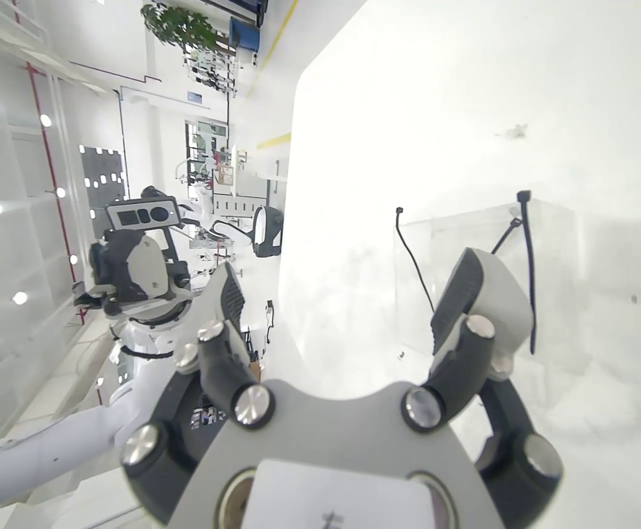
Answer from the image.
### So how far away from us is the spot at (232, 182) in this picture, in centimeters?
About 284.6 cm.

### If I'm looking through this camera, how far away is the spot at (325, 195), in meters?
About 0.376 m.

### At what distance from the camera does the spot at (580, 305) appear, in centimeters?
About 11.5 cm.

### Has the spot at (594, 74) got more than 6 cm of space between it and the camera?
Yep.

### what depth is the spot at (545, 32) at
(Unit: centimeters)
About 13.0 cm.

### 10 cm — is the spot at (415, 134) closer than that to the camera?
Nope.

